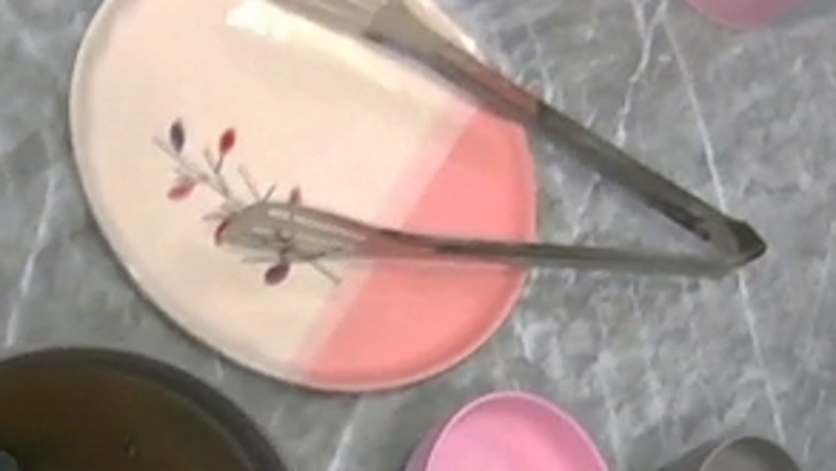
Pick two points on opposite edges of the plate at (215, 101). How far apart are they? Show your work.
Physical span ≈ 20.5 cm
Edge pixels: (92, 21), (486, 336)
Span in pixels = √((486 − 92)² + (336 − 21)²) = 504 px
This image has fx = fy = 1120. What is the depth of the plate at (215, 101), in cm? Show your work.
Depth = focal length × physical span ÷ span in pixels = 1120 × 20.5 ÷ 504 = 45.6 cm
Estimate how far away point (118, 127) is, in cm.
43.5
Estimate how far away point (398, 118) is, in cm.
49.7
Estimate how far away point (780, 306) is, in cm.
58.5
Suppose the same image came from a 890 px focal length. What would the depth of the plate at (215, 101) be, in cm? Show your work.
Depth = focal length × physical span ÷ span in pixels = 890 × 20.5 ÷ 504 = 36.2 cm
